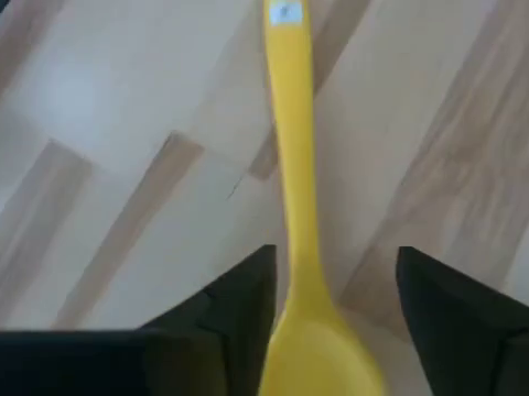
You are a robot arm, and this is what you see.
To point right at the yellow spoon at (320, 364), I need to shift 6 mm left and 29 mm down.
